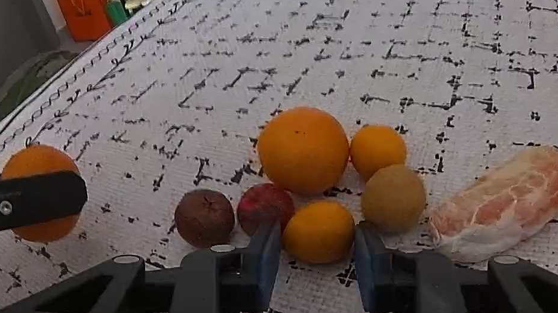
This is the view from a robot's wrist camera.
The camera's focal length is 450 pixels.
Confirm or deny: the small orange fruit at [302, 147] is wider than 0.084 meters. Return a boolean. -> False
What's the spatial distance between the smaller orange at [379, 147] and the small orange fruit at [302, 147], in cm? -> 3.2 centimeters
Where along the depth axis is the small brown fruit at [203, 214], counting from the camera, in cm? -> 17.5 centimeters
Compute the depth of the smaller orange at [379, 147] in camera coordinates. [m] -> 0.184 meters
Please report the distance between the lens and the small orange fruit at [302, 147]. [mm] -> 178 millimeters
